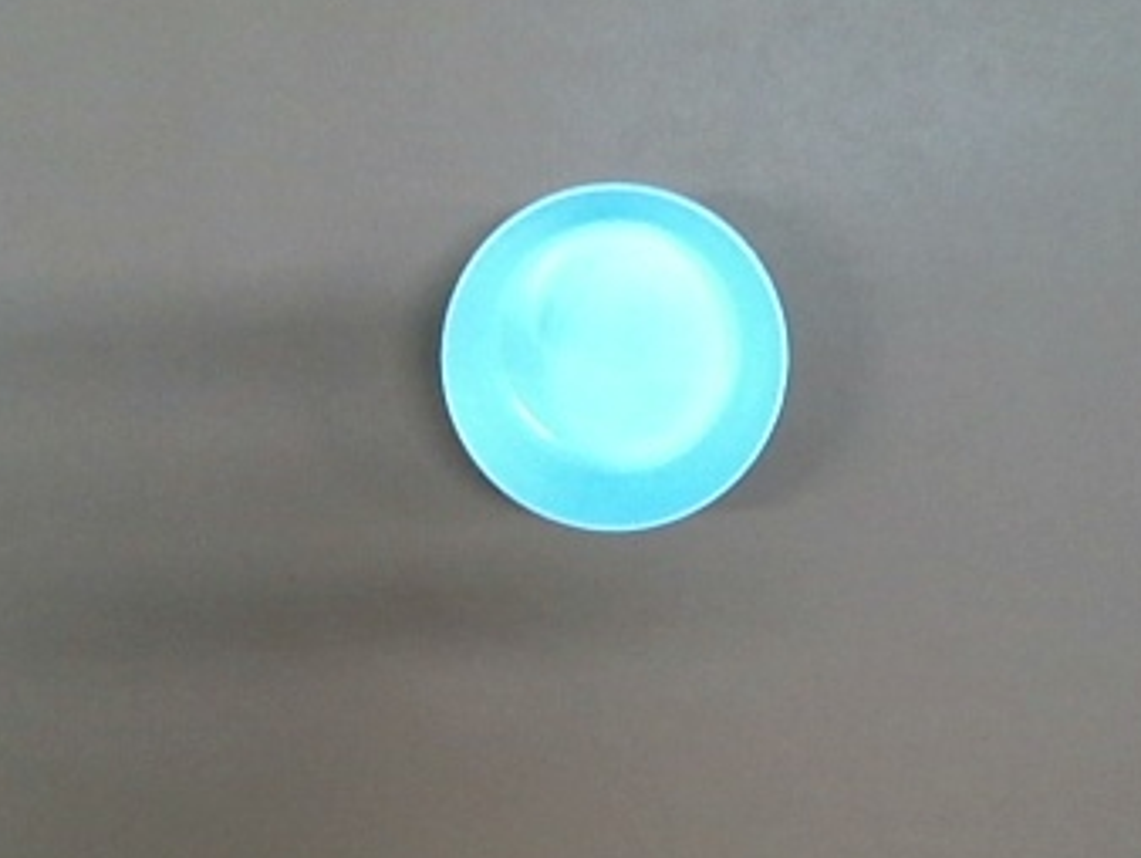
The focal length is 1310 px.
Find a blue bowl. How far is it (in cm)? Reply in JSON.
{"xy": [612, 322], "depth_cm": 49.2}
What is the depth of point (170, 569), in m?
0.526
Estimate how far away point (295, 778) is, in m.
0.548
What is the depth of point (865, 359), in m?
0.496
